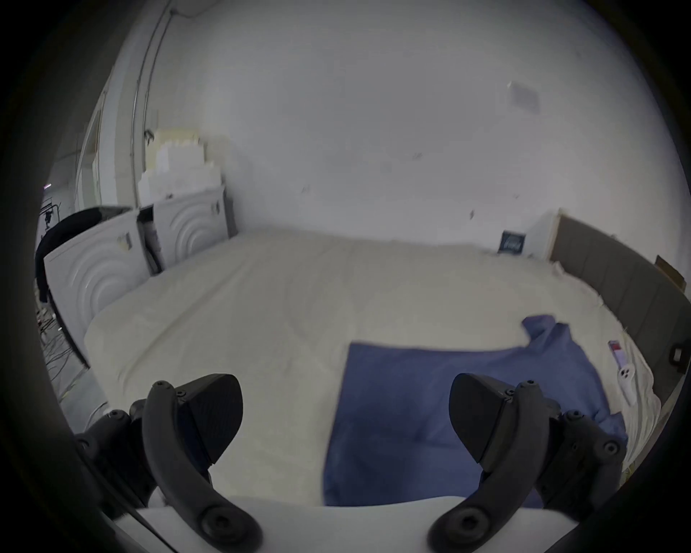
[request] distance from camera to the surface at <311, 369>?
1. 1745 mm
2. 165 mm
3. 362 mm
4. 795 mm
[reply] 3. 362 mm
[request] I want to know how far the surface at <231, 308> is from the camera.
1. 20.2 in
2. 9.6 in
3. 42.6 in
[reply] 1. 20.2 in
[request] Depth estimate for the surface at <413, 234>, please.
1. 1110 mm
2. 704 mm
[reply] 1. 1110 mm
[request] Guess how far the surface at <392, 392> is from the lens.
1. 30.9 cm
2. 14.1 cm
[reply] 1. 30.9 cm
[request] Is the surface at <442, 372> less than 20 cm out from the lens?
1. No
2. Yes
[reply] 1. No
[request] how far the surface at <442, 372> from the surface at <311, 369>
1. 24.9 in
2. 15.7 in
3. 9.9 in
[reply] 3. 9.9 in
